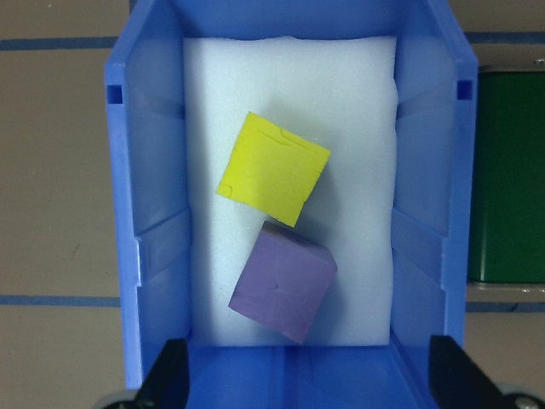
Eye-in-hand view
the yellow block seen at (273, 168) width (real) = 6.0 cm.
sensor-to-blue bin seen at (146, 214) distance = 24.8 cm.
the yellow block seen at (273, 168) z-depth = 26.6 cm.
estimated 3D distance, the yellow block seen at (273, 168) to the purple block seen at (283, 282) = 7.9 cm.
